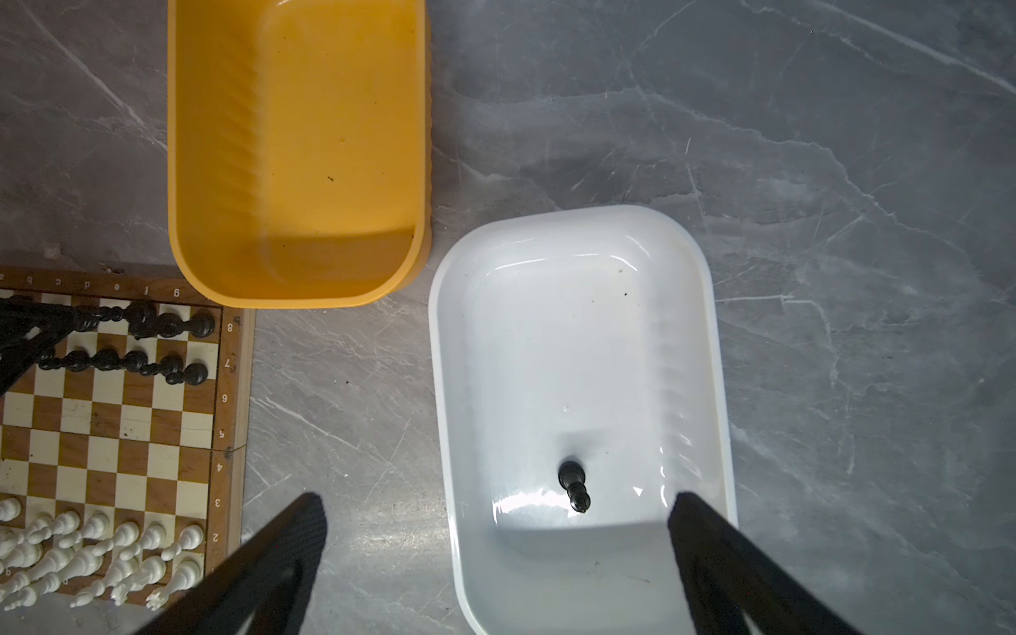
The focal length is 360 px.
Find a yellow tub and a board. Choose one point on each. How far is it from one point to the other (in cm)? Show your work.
Yellow tub: pixel (301, 80), depth ~ 28.4 cm
Board: pixel (121, 444), depth ~ 27.9 cm
Offset in the image plane ~ 30.3 cm
Depth offset = 28.4 - 27.9 = 0.5 cm
Total distance = sqrt(offset in the image plane**2 + depth offset**2) = sqrt(30.3**2 + 0.5**2) = 30.3 cm
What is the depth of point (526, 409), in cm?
27.0
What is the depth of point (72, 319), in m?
0.28
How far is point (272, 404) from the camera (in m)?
0.29
